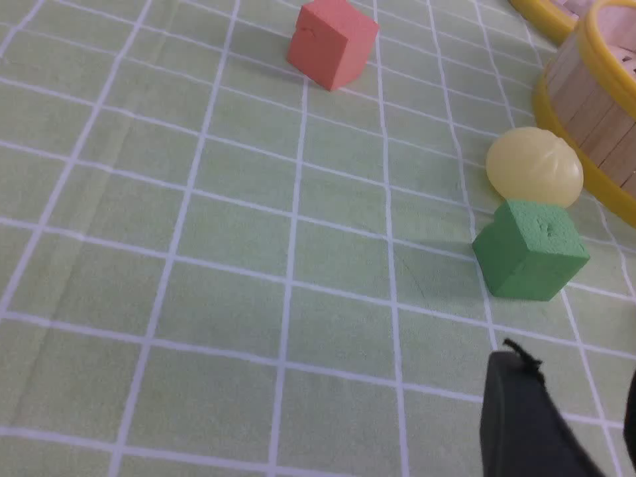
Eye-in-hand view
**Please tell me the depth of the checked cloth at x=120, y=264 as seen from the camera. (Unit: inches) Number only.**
9.3

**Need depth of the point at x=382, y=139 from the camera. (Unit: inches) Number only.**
14.0

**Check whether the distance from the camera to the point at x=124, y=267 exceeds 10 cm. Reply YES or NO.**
YES

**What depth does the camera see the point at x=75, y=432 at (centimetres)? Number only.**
18.7

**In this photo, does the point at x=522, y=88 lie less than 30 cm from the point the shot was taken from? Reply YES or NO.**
NO

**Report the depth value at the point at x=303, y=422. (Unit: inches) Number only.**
8.4

